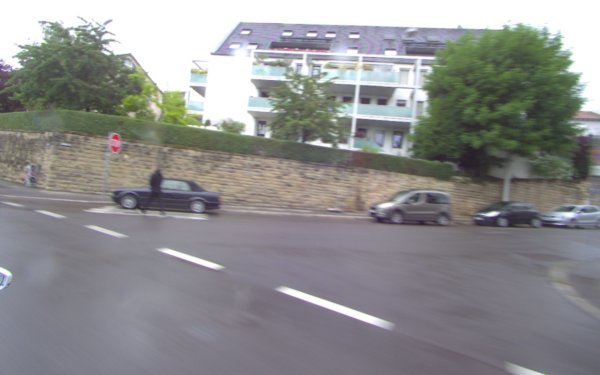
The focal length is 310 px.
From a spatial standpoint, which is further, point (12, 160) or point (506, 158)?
point (506, 158)

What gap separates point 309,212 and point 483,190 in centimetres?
1388

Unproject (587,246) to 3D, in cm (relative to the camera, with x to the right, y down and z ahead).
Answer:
(1128, 190, 1214)

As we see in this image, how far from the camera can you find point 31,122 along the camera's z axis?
59.3ft

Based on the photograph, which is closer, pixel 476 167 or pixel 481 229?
pixel 481 229

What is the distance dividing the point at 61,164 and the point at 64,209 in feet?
24.9

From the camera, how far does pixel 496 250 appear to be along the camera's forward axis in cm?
1022

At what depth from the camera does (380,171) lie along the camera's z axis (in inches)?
808

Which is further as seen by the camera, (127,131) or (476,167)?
(476,167)

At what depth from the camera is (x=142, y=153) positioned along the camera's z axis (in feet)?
54.9

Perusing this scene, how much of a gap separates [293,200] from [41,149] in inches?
548

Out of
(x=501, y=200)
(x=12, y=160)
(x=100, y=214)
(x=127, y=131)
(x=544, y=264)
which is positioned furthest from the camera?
(x=501, y=200)

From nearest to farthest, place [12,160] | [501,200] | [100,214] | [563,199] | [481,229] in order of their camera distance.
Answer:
[100,214] → [481,229] → [12,160] → [501,200] → [563,199]

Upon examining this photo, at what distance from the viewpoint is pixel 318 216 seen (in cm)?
1622

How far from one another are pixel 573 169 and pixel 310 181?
78.3 feet

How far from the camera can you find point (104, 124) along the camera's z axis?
16502 millimetres

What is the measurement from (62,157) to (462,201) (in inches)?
970

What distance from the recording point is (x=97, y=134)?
54.1ft

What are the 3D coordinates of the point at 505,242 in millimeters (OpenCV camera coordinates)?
(7827, 1706, 11798)

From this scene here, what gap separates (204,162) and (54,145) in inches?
288

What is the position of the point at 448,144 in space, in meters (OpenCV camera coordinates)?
(10.45, -3.50, 21.89)

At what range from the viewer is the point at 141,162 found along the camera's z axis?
16.7 m

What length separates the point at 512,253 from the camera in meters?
10.0
